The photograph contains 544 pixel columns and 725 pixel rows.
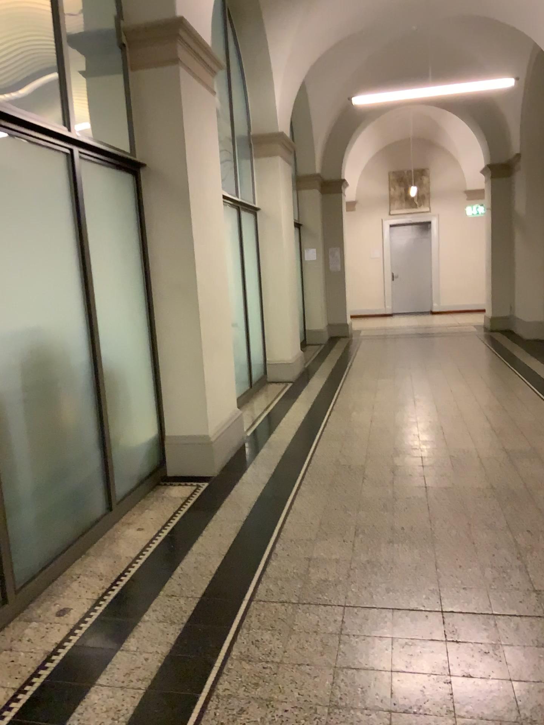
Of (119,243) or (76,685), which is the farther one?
(119,243)

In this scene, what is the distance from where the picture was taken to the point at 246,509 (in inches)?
142

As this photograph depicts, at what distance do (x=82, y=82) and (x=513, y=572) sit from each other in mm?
3829

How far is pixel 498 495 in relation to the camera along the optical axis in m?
3.56

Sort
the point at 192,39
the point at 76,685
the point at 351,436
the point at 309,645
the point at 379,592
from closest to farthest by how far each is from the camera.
1. the point at 76,685
2. the point at 309,645
3. the point at 379,592
4. the point at 192,39
5. the point at 351,436

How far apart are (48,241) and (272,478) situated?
2095mm

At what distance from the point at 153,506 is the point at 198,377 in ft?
3.12

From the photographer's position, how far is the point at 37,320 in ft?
9.55

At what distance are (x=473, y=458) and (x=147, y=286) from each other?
2573 millimetres

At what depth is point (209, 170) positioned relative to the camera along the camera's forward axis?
4465mm

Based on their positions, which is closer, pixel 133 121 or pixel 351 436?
pixel 133 121

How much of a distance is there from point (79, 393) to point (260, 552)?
128 centimetres

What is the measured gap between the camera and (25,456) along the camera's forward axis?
2.77 meters

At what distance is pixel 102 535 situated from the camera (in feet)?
11.0

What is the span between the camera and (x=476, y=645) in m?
2.21

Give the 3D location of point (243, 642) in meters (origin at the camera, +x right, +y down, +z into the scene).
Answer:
(-0.10, 1.11, 2.32)

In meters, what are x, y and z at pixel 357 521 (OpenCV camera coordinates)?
(0.48, 0.92, 3.33)

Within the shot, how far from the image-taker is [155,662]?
7.32 feet

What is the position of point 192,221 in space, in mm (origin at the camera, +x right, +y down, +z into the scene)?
(-540, -925, 4176)

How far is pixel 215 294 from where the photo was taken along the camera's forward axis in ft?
14.8

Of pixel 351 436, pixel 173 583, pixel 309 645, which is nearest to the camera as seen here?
pixel 309 645

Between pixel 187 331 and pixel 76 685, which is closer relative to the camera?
pixel 76 685

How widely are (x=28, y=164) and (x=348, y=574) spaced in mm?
2444
